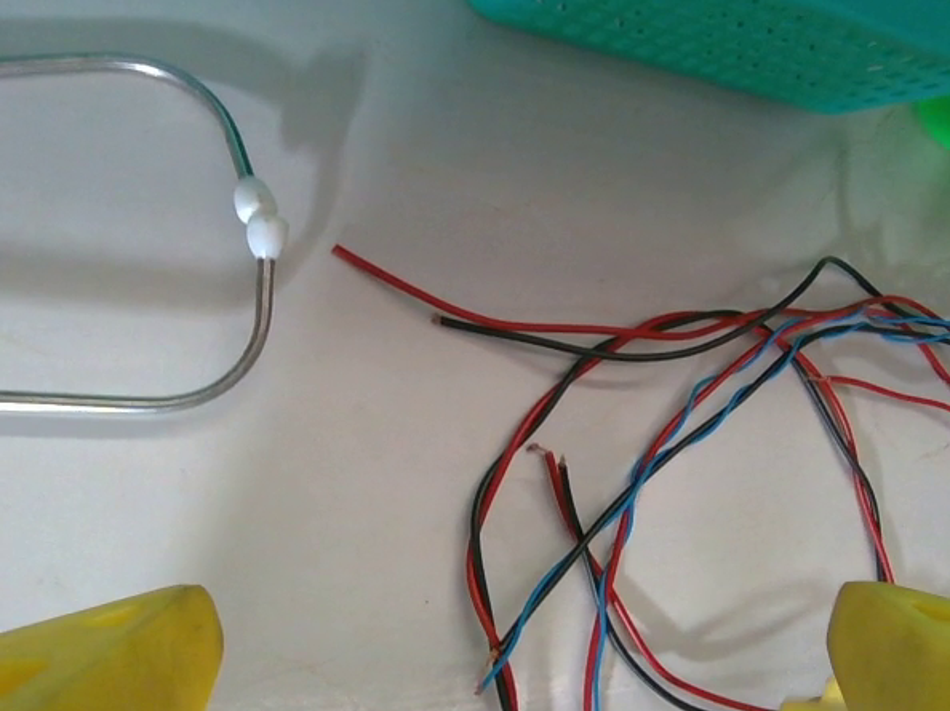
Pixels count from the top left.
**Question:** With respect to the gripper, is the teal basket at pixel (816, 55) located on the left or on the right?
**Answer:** My answer: right.

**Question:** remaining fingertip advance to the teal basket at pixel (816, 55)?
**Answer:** About 0.178 meters.

